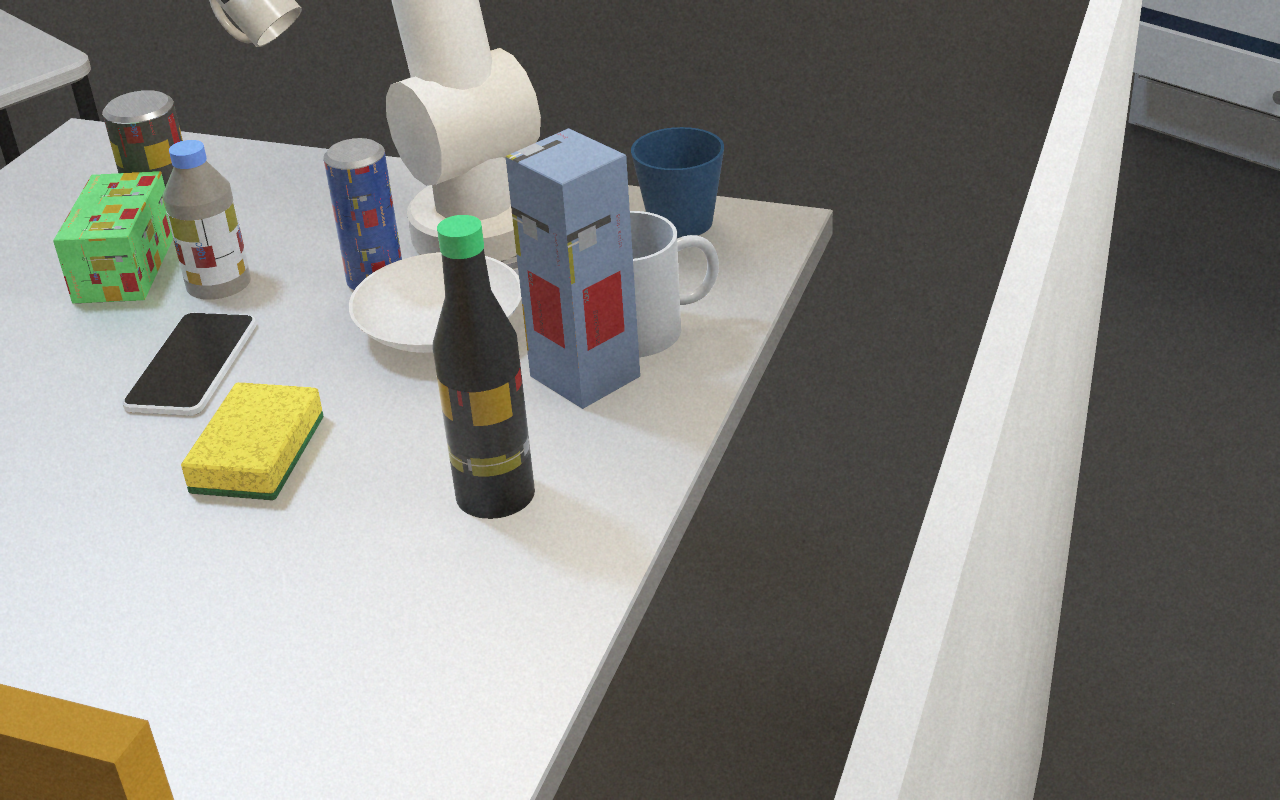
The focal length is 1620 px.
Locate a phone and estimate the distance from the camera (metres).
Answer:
(190, 364), 1.375 metres

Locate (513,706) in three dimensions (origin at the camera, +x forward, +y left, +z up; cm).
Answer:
(104.6, 8.1, -19.7)

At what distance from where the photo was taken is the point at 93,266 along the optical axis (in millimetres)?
1459

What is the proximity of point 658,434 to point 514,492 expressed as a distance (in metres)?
0.140

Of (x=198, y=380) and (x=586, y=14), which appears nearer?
(x=198, y=380)

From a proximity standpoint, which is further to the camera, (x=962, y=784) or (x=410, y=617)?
(x=410, y=617)

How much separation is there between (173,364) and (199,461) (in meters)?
0.178

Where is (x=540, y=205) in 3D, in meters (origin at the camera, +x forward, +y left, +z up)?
(1.222, 0.075, 0.146)

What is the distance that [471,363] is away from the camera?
1.120 metres

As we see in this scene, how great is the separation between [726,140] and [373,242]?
1851 millimetres

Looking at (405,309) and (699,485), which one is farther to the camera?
(405,309)

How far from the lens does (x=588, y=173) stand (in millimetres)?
1201

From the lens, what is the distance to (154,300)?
1480mm

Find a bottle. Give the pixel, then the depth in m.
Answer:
(480, 381), 1.129 m

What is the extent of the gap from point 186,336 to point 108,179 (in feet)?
0.731

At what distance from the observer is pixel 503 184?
1494mm

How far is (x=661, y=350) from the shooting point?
136.7 cm

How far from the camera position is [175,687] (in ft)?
3.530

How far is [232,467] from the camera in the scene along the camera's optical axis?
1221 mm
